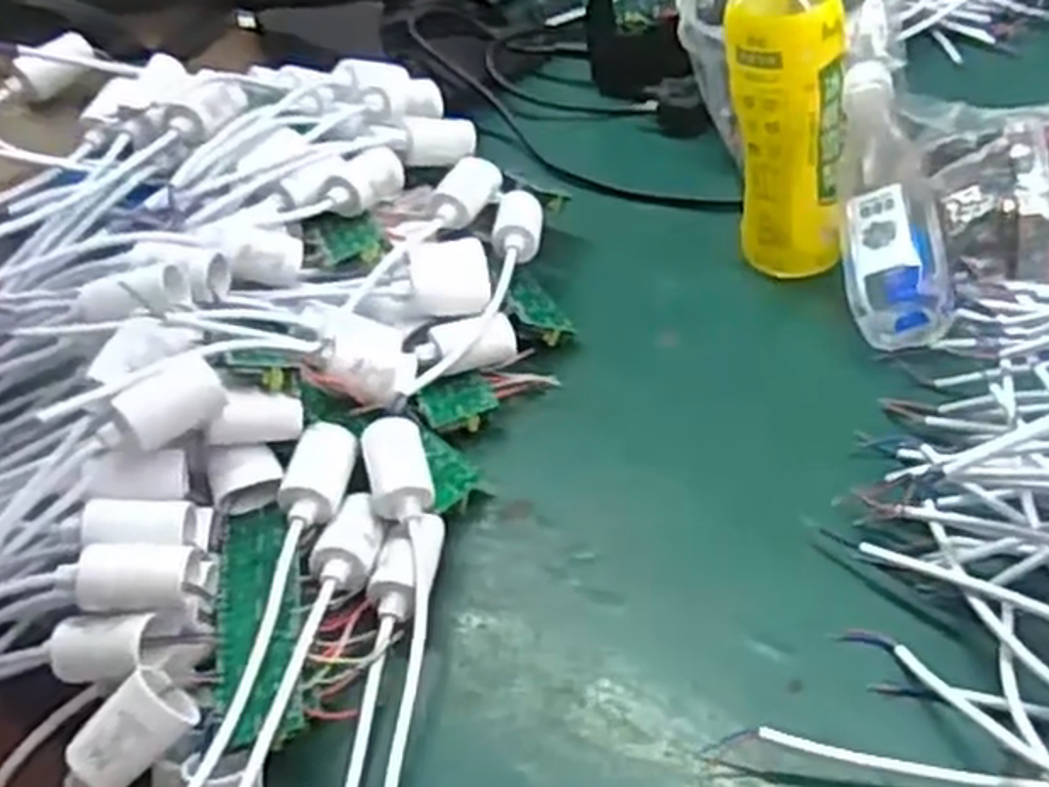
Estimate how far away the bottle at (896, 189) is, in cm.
66.3
